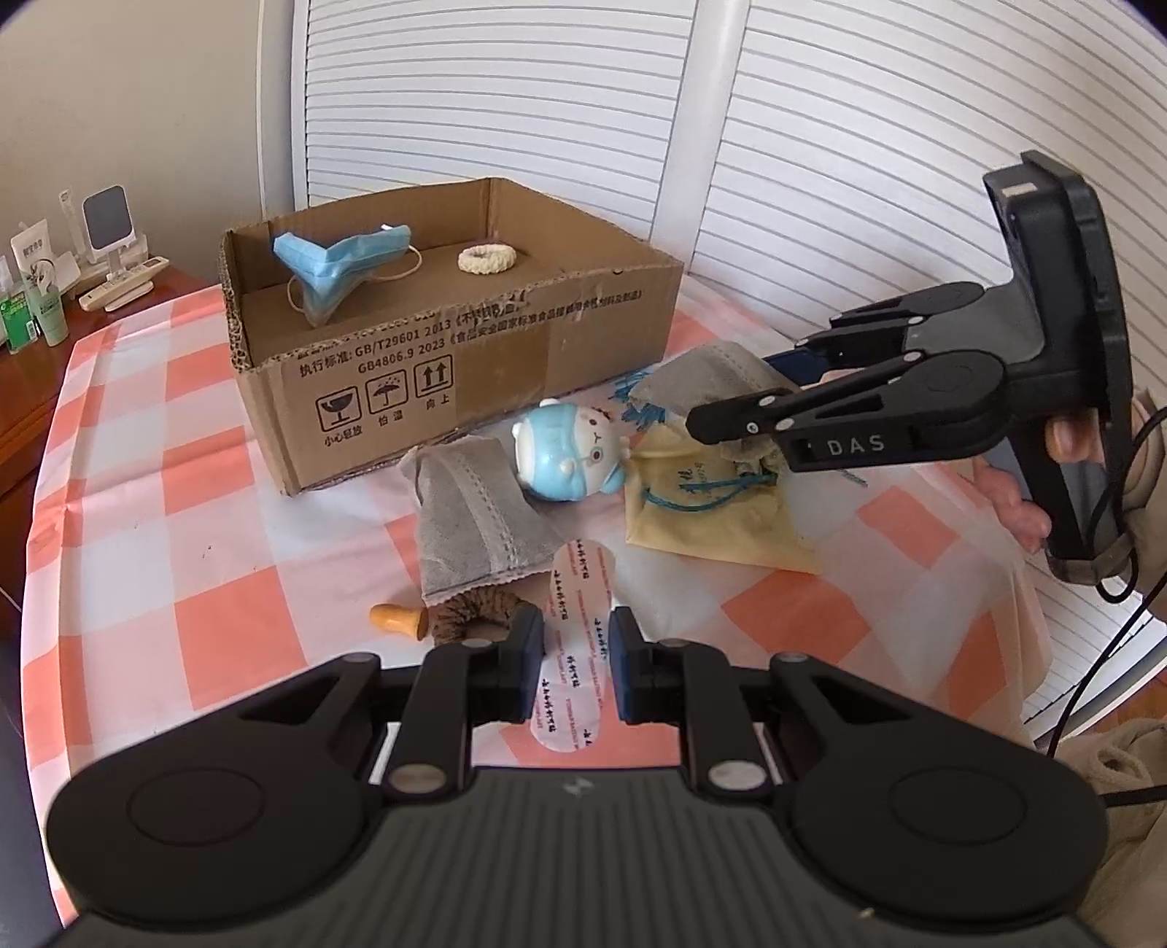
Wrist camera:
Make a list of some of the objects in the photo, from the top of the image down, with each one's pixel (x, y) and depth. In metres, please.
1. blue face mask: [325, 276]; 0.306 m
2. brown cardboard box: [519, 297]; 0.250 m
3. blue and white toy: [565, 451]; 0.237 m
4. beige drawstring pouch: [682, 494]; 0.250 m

